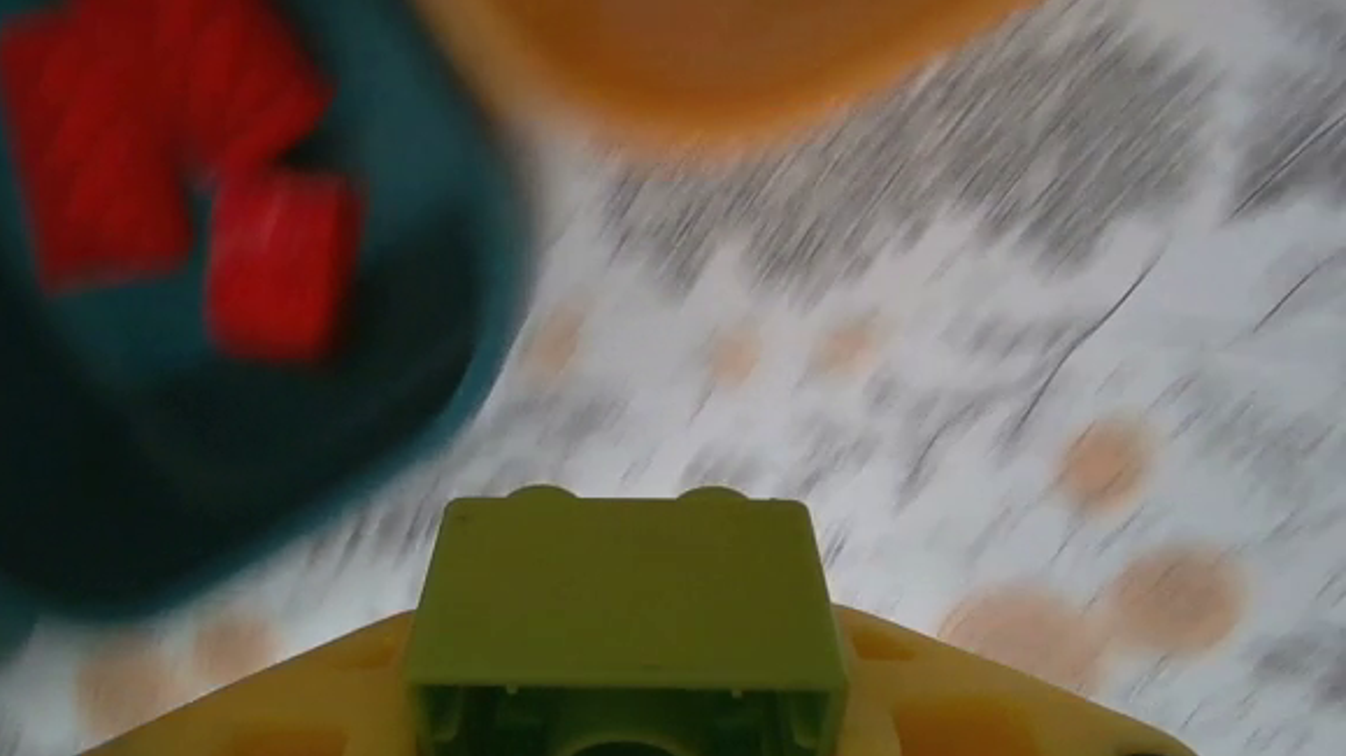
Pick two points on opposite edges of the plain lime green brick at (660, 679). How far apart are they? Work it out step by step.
Actual size ≈ 2.8 cm
Edges: (407, 679), (845, 679)
Size in the image = 845 − 407 = 438 px
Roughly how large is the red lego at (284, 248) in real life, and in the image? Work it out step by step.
Actual size ≈ 4.9 cm
Edges: (276, 358), (290, 171)
Size in the image = √((290 − 276)² + (358 − 171)²) = 188 px
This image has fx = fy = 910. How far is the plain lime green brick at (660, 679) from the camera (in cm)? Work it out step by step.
Distance from the camera = focal length × actual size / size in the image = 910 × 2.8 / 438 = 5.8 cm
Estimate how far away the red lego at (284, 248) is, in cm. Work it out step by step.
Distance from the camera = focal length × actual size / size in the image = 910 × 4.9 / 188 = 23.7 cm
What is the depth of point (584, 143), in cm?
23.2
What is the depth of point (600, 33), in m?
0.219
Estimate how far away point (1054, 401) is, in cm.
21.9
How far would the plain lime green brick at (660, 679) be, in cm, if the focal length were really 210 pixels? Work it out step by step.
Distance from the camera = focal length × actual size / size in the image = 210 × 2.8 / 438 = 1.3 cm
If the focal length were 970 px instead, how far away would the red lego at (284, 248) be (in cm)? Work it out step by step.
Distance from the camera = focal length × actual size / size in the image = 970 × 4.9 / 188 = 25.3 cm
